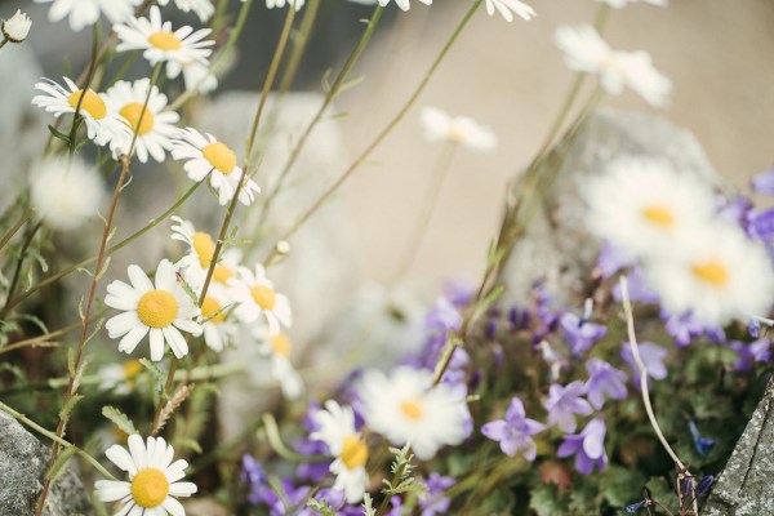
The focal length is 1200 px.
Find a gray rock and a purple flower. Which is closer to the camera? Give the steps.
Gray rock: at (566, 208), depth ~ 67.3 cm
Purple flower: at (515, 431), depth ~ 49.4 cm
Compare the depths: 49.4 < 67.3
Closer to the camera: purple flower
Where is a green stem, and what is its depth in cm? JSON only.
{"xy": [319, 112], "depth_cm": 46.6}
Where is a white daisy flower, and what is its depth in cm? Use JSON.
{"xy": [645, 205], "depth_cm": 40.3}
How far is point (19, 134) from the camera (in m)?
0.691
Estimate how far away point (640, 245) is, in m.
0.383
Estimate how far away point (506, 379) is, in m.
0.582
